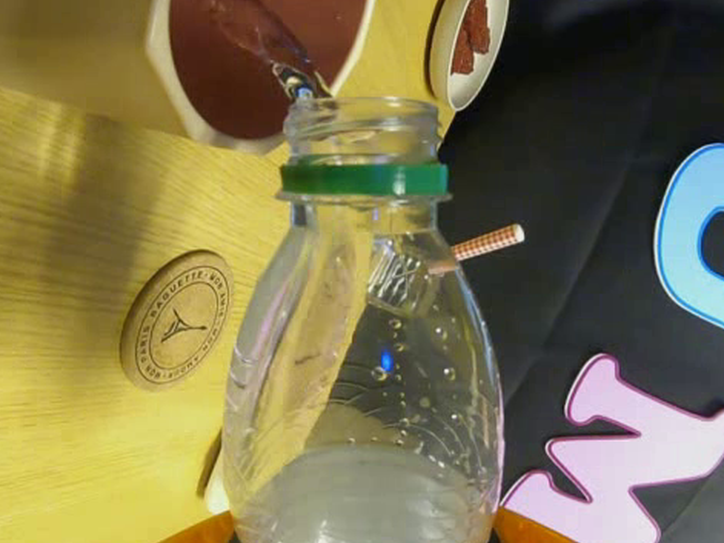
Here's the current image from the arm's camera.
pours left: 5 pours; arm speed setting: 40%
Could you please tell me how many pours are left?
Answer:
There are 5 pours left.
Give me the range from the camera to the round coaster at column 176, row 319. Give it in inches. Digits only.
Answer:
11.2
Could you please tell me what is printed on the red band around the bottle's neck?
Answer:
The band is actually green.
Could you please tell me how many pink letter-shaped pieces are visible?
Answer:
There is one pink letter-shaped piece in view.
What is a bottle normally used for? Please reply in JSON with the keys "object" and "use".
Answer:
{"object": "bottle", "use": "holding and storing liquids"}
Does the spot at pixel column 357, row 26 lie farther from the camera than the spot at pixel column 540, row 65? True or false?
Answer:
False.
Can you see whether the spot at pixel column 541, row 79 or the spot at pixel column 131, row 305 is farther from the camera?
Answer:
spot at pixel column 541, row 79
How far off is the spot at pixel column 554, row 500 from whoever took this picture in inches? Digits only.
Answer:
24.2
